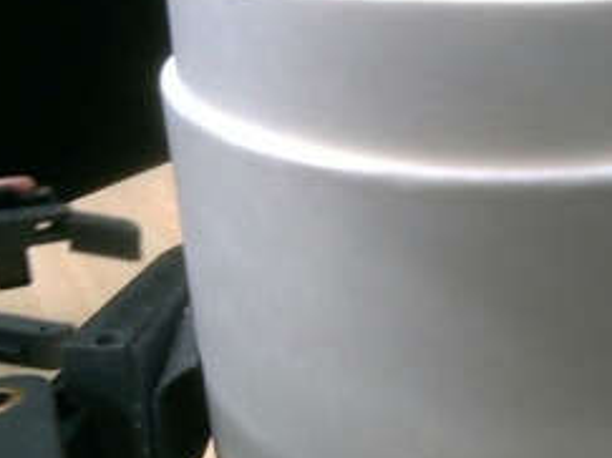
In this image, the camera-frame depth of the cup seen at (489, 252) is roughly 4.2 centimetres.
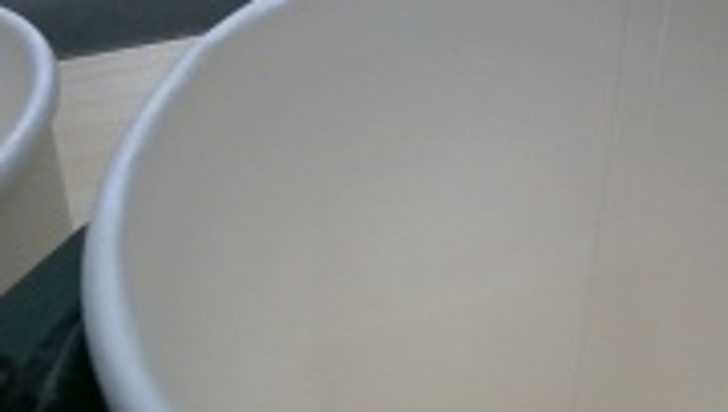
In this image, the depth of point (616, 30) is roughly 10.7 centimetres.
